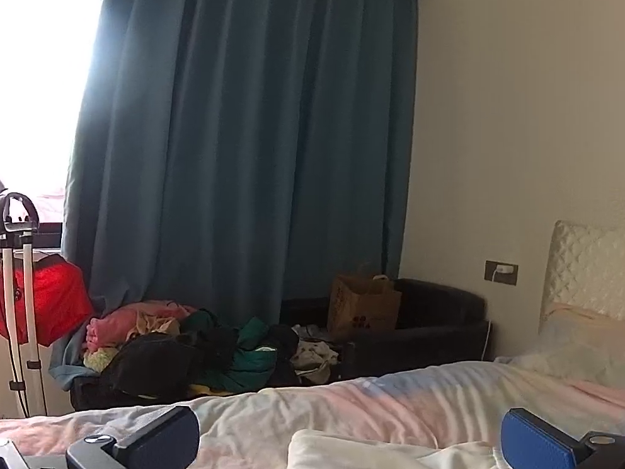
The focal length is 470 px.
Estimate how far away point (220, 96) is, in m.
1.770
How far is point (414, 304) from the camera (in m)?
2.149
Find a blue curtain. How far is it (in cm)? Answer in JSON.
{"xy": [253, 112], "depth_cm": 186.7}
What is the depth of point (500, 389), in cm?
113.8
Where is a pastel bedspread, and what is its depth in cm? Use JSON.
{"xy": [348, 408], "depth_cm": 98.0}
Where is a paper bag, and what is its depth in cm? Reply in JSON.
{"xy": [363, 304], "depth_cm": 199.3}
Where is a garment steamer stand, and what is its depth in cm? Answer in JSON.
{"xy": [14, 295], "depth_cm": 108.2}
